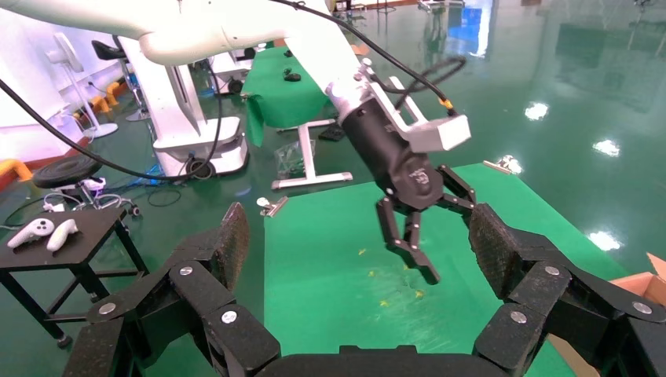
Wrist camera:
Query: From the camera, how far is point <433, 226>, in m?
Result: 0.699 m
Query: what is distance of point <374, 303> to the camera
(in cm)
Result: 54.5 cm
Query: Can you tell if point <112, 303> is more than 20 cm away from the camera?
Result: no
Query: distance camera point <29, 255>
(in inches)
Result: 40.6 in
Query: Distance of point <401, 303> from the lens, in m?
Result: 0.544 m
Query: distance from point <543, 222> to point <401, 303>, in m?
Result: 0.374 m
